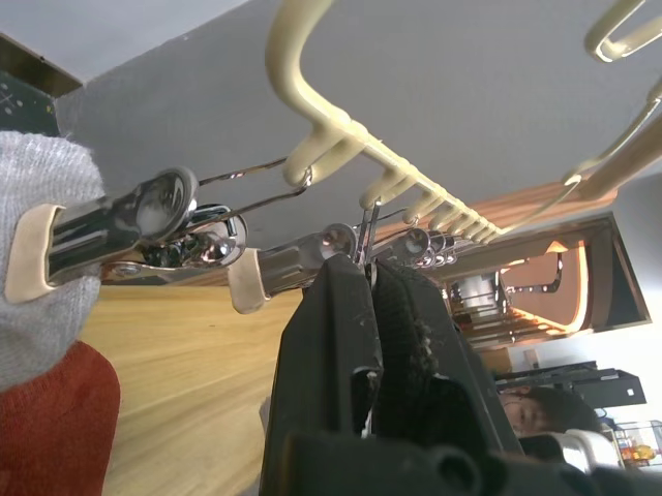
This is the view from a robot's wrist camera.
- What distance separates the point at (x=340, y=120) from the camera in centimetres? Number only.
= 10.4
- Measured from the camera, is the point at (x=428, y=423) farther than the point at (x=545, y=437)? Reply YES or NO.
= NO
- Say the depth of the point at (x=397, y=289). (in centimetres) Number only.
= 7.7
